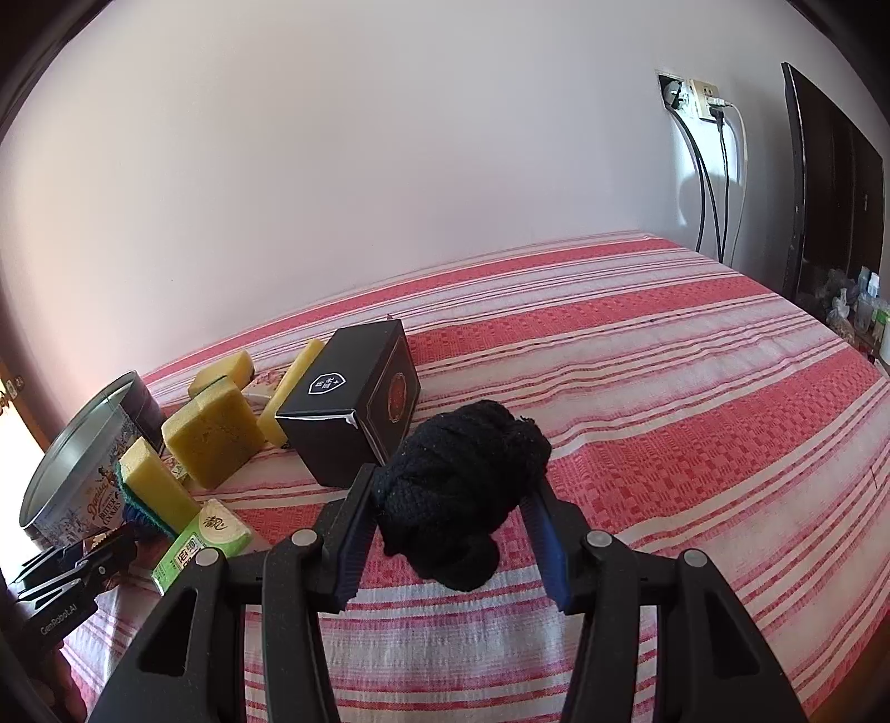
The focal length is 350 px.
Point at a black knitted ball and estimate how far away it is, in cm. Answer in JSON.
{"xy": [452, 483], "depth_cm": 8.9}
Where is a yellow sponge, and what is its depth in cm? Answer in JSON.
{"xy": [211, 435], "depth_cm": 19.9}
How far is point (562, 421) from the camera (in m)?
0.199
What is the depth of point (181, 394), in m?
0.360
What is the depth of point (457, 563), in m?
0.085
